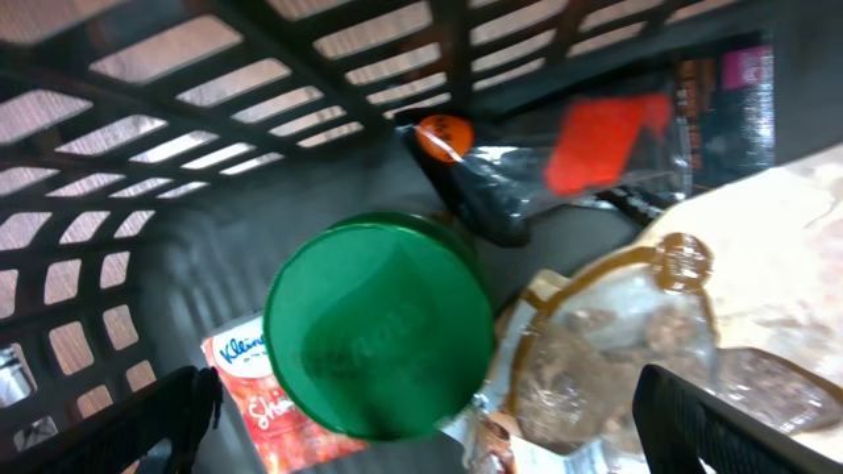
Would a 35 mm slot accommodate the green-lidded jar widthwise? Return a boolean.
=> False
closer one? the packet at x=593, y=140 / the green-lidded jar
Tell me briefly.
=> The green-lidded jar.
